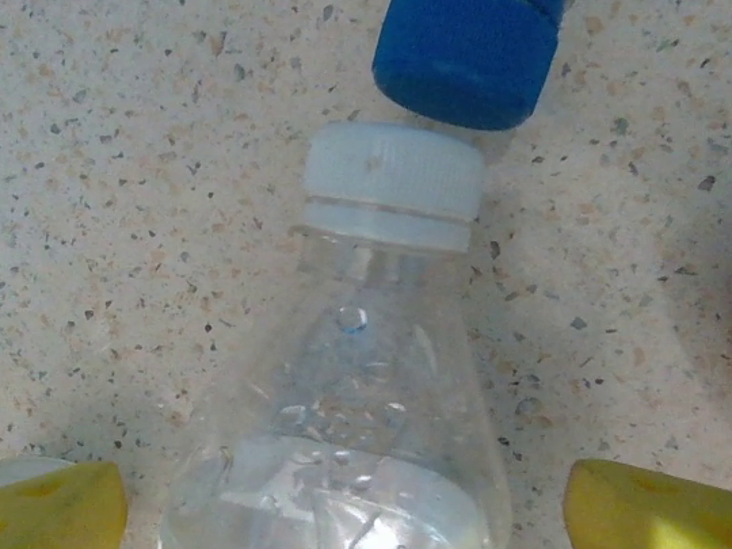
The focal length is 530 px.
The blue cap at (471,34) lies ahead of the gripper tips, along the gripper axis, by 24 millimetres.
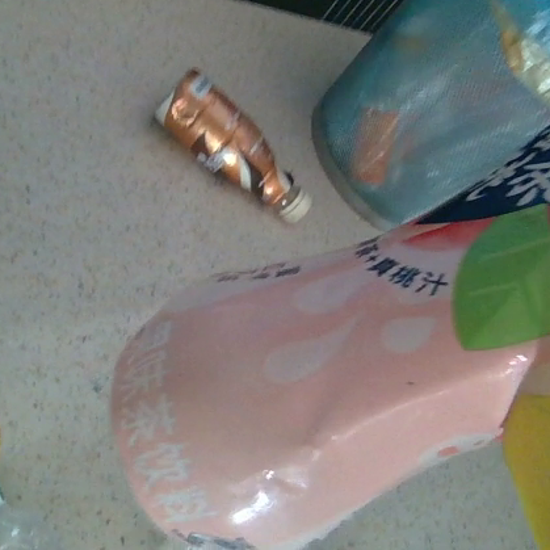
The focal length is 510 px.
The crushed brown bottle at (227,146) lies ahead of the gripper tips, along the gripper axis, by 361 millimetres.
